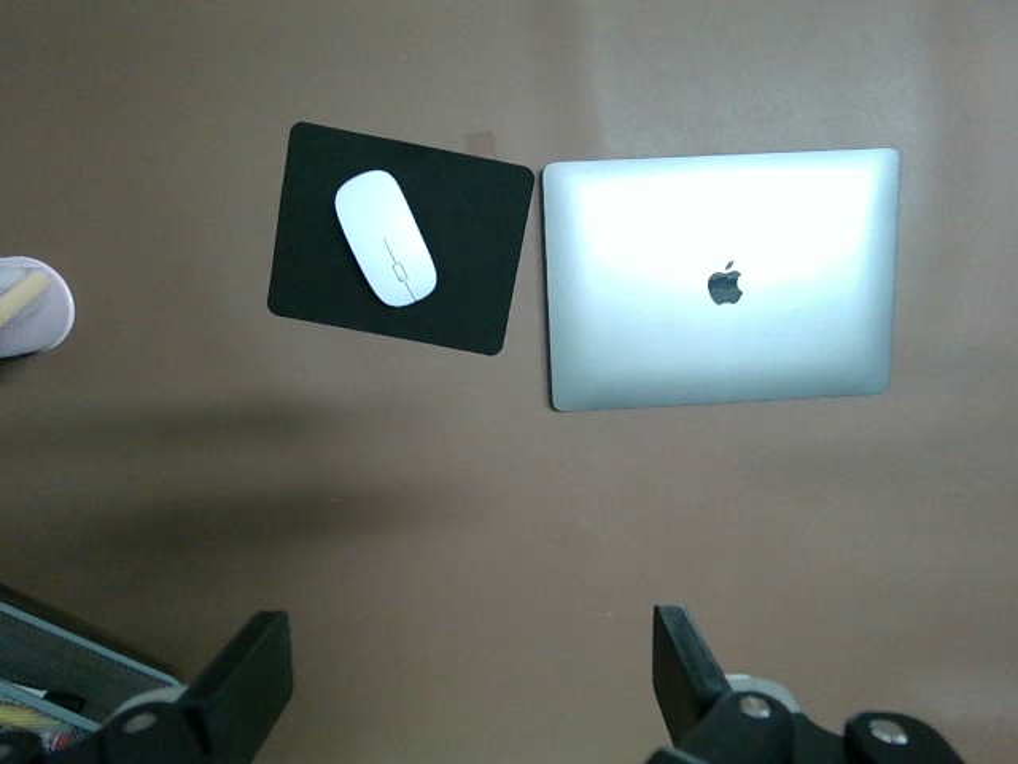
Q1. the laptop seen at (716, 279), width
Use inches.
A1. Just about 8.2 inches.

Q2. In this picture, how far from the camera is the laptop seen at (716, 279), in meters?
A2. Looks like 0.528 meters.

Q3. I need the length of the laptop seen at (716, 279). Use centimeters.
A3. I'd put the laptop seen at (716, 279) at 30.1 centimeters.

